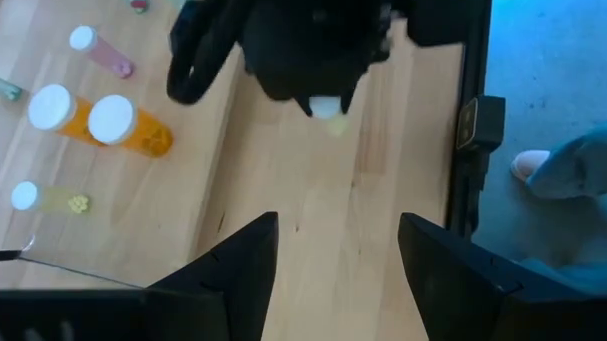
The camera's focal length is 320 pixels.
1. The point at (527, 35) — depth?
118.2 cm
2. The point at (402, 292) — depth?
31.6 cm
3. The point at (386, 68) — depth?
37.5 cm
4. The point at (94, 210) — depth?
35.0 cm
5. The point at (426, 34) — depth?
18.3 cm
6. The point at (451, 171) — depth?
33.7 cm
